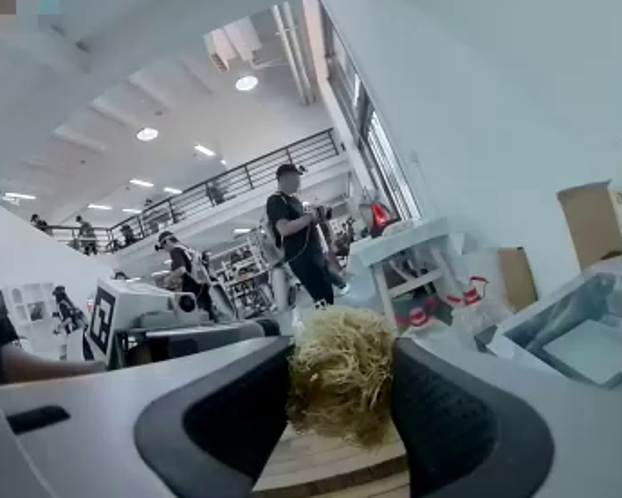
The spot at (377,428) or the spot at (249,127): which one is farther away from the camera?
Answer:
spot at (249,127)
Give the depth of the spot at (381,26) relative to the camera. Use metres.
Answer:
1.51
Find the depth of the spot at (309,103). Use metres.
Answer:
5.52
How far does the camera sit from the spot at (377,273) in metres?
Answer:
1.57
